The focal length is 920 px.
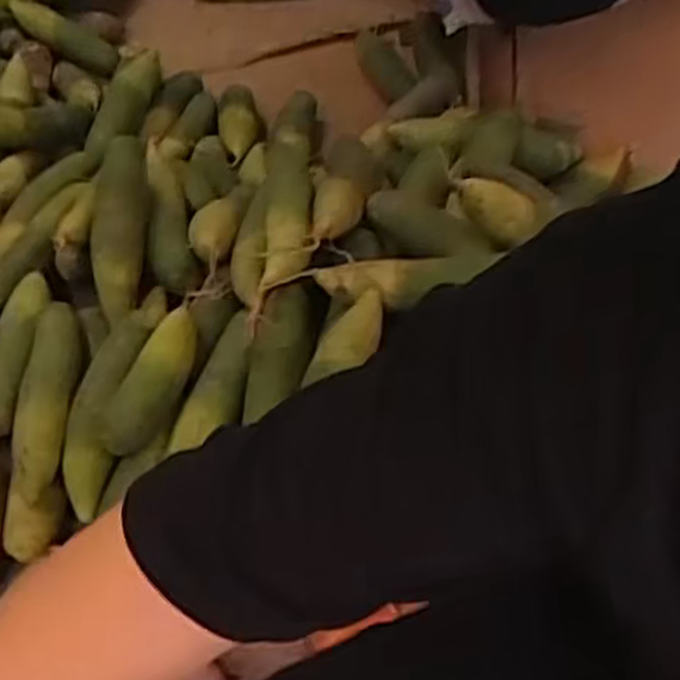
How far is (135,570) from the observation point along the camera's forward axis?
1.148ft

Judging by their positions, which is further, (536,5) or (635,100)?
(635,100)

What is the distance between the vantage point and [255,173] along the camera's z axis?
1.180m

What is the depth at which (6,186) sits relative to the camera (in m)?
1.104

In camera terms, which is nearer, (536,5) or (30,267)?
(30,267)

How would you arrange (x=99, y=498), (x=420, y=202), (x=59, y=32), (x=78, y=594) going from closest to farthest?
(x=78, y=594)
(x=99, y=498)
(x=420, y=202)
(x=59, y=32)

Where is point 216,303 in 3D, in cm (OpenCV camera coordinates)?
(-12.8, -3.8, 94.4)

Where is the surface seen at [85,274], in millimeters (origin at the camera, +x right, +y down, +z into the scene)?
(-306, -78, 1084)

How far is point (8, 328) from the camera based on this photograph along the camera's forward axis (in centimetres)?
98.3

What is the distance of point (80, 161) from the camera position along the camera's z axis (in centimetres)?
114.3

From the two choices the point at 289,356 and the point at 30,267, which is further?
the point at 30,267

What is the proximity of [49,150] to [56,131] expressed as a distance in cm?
3.3

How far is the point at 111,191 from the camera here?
96.4cm

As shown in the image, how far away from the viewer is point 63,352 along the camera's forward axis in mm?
944

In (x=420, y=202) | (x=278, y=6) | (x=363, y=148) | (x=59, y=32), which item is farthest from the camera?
(x=278, y=6)

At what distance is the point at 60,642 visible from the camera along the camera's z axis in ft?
1.159

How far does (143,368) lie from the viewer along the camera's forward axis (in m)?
0.872

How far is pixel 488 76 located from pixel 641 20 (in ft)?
1.142

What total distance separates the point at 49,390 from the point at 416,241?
410 millimetres

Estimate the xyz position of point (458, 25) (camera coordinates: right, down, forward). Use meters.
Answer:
(0.160, -0.425, 1.228)

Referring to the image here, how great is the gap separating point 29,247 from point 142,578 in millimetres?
780

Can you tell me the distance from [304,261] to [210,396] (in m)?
0.162

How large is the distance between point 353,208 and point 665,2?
2.775 ft
